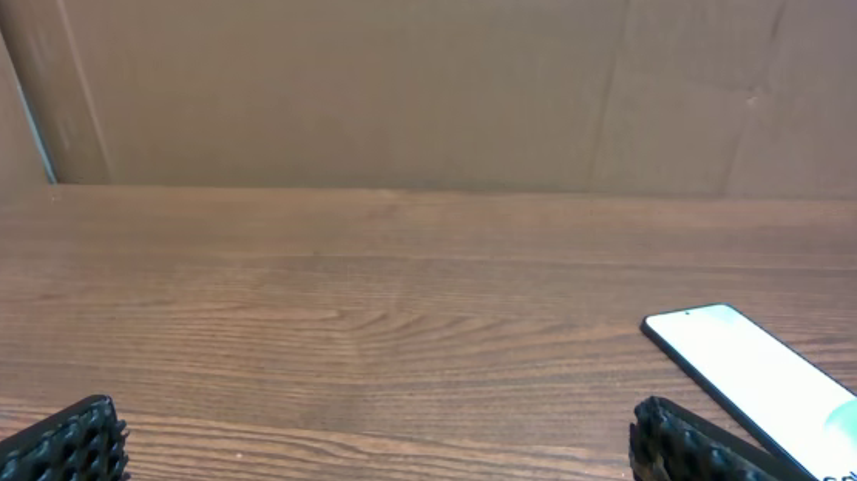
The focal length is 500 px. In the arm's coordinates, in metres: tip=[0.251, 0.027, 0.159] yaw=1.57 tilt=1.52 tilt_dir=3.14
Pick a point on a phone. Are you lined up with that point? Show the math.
Phone: pixel (786, 401)
Spot straight below the gripper: below the image
Offset right in the image ≈ 0.253 m
Offset up in the image ≈ 0.149 m
Image right, in the arm's axes = (cos(yaw), sin(yaw)) = (cos(1.57), sin(1.57)) = (0.001, 1.000)
Image up, in the arm's axes = (-sin(yaw), cos(yaw)) = (-1.000, 0.001)
Move = offset right × image right + offset up × image up = 0.253 × (0.001, 1.000) + 0.149 × (-1.000, 0.001) = (-0.149, 0.253) m
New position = tip + move = (0.251, 0.027) + (-0.149, 0.253) = (0.102, 0.280) m
Length of the move = √((-0.149)² + 0.253²) = 0.294 m
Lined up (within 0.02 m)? 0.294 ≥ 0.02, so no
